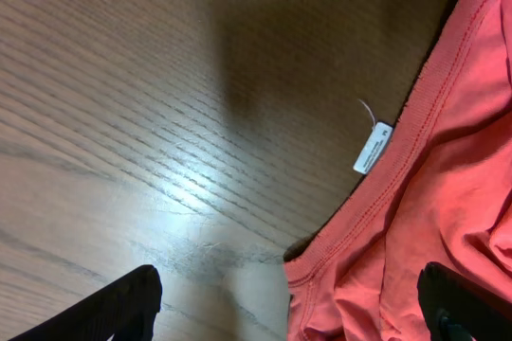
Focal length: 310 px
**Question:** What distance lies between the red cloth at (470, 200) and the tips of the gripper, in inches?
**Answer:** 5.1 inches

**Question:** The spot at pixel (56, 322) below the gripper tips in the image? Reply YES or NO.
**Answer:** YES

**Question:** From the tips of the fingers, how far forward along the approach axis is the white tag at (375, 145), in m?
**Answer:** 0.100 metres

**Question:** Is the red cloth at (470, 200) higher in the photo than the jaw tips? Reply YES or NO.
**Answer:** YES

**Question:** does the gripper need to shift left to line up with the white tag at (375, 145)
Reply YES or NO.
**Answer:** NO

